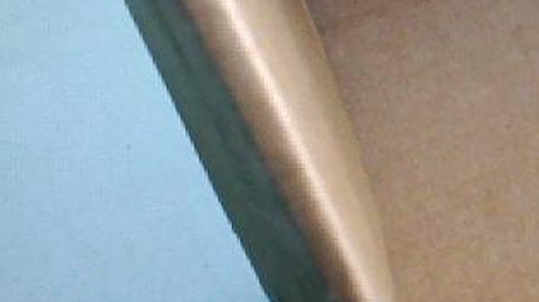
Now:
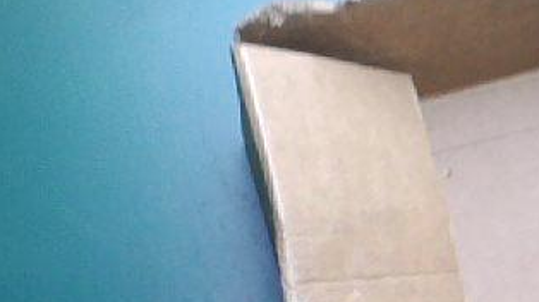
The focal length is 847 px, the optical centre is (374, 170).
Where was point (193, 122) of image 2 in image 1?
[35, 174]
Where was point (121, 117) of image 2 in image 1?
out of view
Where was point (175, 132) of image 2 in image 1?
[13, 183]
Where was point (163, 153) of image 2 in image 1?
out of view
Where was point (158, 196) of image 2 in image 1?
out of view
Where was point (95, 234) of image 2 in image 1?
out of view
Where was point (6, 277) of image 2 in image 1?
out of view
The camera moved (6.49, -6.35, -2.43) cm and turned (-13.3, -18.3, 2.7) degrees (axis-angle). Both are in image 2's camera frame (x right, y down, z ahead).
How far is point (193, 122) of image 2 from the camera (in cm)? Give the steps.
Match in image 1: (35, 174)
Lens distortion: small
Corrected for the turn = (35, 174) rotated by (13.3, 18.3, -2.7) degrees = (315, -12)
Parallax in y = -12 − 122 = -134 px
Pixels from centre = -12 − 170 = -182 px
Depth = (focal length × move down − pixels from centre × move ahead) / parallax = (847 × (-6.35) − (-182) × (-2.43)) / (-134) = (-5378.45 − 442.26) / (-134) = -5820.71 / (-134) = 43.4 cm
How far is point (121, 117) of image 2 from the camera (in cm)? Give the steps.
Match in image 1: out of view, so can't triangulate
Estimated depth ≈ 43.2 cm
